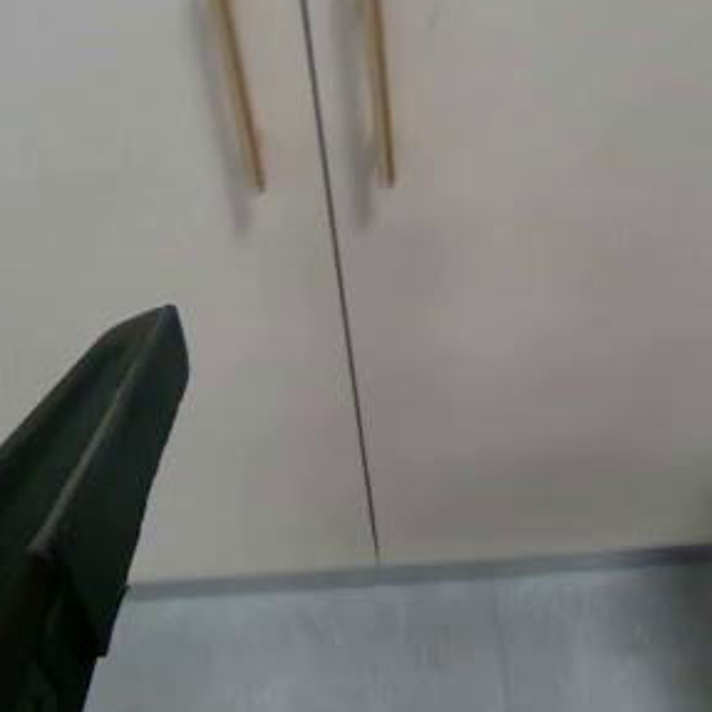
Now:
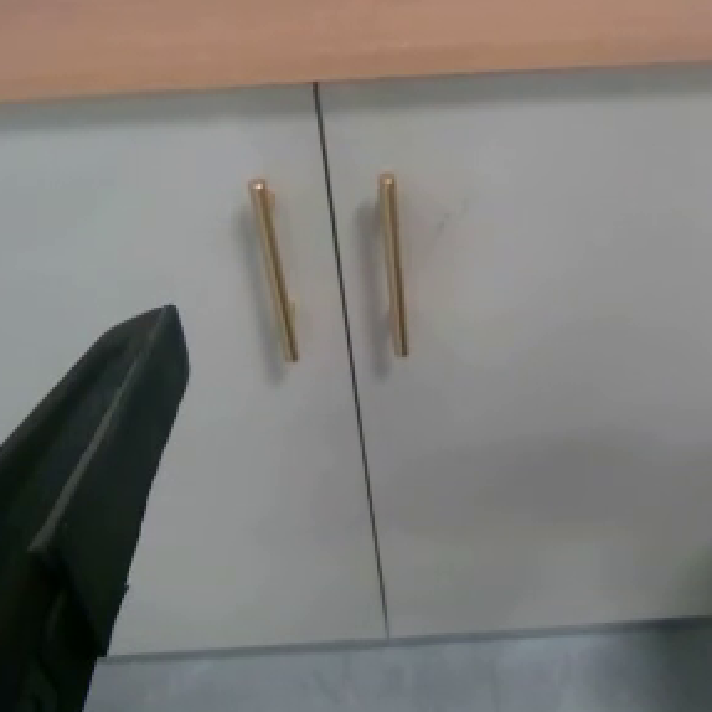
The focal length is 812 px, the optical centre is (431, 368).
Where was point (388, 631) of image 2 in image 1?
[379, 558]
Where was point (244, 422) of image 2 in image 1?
[207, 286]
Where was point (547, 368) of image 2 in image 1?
[558, 218]
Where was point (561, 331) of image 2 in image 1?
[576, 168]
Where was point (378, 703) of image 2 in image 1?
[368, 645]
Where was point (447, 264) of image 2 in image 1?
[442, 70]
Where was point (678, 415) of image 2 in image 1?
[708, 285]
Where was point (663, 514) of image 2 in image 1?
[688, 416]
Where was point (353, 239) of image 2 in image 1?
[329, 33]
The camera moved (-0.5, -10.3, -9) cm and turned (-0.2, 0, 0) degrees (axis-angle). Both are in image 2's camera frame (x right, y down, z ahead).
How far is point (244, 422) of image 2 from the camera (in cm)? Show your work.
Match in image 1: (207, 286)
Lens distortion: small
Corrected for the turn = (207, 286) rotated by (0.2, 0, 0) degrees = (207, 283)
Disparity in y = 283 - 422 = -139 px
Pixels from centre = 283 - 368 = -85 px
Depth = (focal length * move down - pixels from centre * move ahead) / disparity = (812 * (-10.3) - (-85) * (-9)) / (-139) = (-8363.6 - 765) / (-139) = -9128.6 / (-139) = 65.7 cm
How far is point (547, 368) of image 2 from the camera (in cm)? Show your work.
Match in image 1: (558, 218)
Lens distortion: small
Corrected for the turn = (558, 218) rotated by (0.2, 0, 0) degrees = (558, 215)
Disparity in y = 215 - 368 = -153 px
Pixels from centre = 215 - 368 = -153 px
Depth = (focal length * move down - pixels from centre * move ahead) / disparity = (812 * (-10.3) - (-153) * (-9)) / (-153) = (-8363.6 - 1377) / (-153) = -9740.6 / (-153) = 63.7 cm
